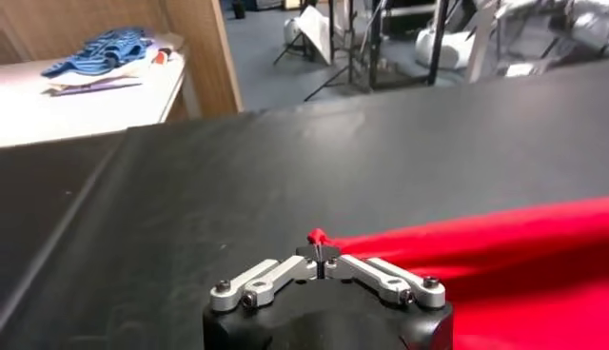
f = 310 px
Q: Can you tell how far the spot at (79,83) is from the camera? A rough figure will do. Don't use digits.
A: sixty-eight centimetres
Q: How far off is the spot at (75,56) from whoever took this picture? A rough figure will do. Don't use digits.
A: seventy-three centimetres
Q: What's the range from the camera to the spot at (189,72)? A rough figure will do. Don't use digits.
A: one hundred three centimetres
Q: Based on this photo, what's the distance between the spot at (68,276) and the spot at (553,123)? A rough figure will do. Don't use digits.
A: sixty-two centimetres
